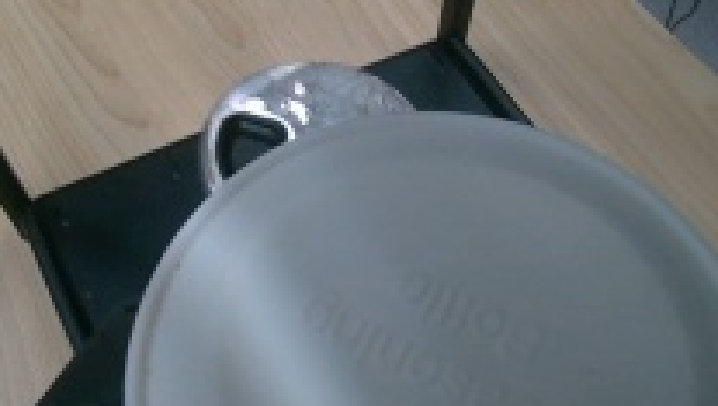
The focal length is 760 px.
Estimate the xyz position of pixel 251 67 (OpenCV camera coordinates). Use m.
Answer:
(-0.050, -0.062, 0.357)

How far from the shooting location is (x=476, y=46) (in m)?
0.375

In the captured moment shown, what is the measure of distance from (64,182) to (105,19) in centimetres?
9.7

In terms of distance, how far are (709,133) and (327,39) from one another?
7.16 inches

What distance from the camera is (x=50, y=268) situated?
27.0 centimetres

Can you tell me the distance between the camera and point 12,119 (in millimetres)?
331

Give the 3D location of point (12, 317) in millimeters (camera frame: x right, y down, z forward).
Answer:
(-131, 43, 278)

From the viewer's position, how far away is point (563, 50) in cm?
37.8

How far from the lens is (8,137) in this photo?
32.6cm

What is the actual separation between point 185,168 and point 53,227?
56 mm

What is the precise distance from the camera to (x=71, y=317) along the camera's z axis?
0.259 meters

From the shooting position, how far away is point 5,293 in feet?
0.932

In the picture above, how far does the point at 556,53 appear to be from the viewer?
0.376 metres

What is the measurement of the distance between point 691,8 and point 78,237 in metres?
1.440

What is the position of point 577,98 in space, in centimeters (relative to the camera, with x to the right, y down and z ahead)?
(10.1, -4.7, 36.0)

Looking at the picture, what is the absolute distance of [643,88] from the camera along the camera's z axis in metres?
0.367
